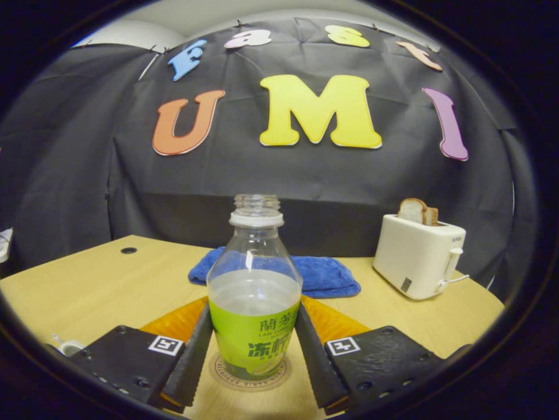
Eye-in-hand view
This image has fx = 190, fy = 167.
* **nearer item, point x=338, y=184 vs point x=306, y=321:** Point x=306, y=321
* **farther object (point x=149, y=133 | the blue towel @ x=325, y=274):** Point x=149, y=133
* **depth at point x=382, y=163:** 460mm
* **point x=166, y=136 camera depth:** 574mm
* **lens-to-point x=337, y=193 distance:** 491mm
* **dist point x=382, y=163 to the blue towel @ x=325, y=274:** 373mm
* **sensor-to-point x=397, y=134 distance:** 436mm
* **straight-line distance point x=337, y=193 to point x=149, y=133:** 767mm
